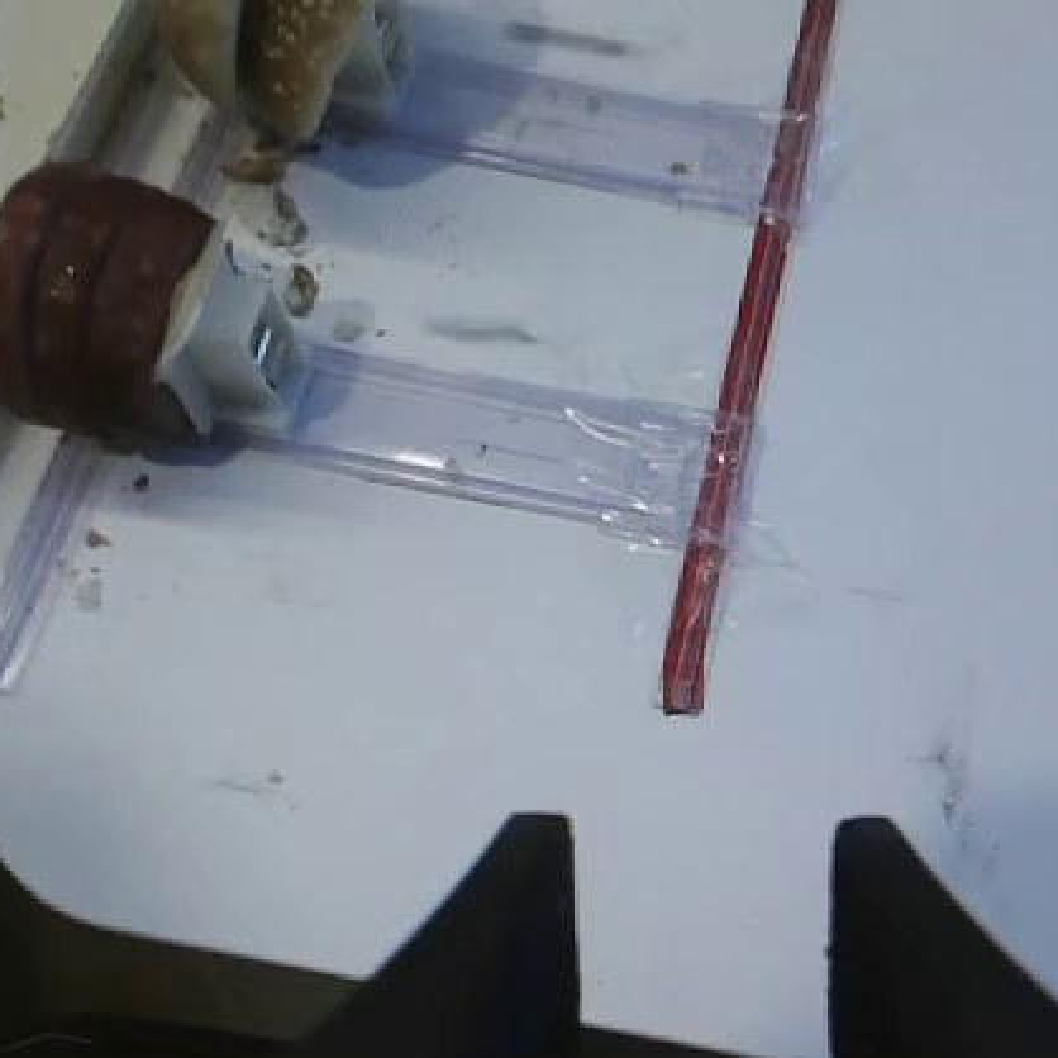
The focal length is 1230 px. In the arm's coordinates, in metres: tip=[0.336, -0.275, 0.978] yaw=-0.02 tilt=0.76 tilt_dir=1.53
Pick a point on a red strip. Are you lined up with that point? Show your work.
Red strip: pixel (796, 137)
Where the gripper would land if lowered straight down: (682, 999)
Offset right in the image ≈ 0.034 m
Offset up in the image ≈ 0.252 m
Image right, in the arm's axes = (cos(yaw), sin(yaw)) = (cos(-0.02), sin(-0.02)) = (1.000, -0.020)
Image up, in the arm's axes = (-sin(yaw), cos(yaw)) = (0.020, 1.000)
Move = offset right × image right + offset up × image up = 0.034 × (1.000, -0.020) + 0.252 × (0.020, 1.000) = (0.039, 0.251) m
Target = tip + move = (0.336, -0.275) + (0.039, 0.251) = (0.375, -0.024) m
Length of the move = √(0.039² + 0.251²) = 0.254 m
Lined up (within 0.02 m)? 0.254 ≥ 0.02, so no
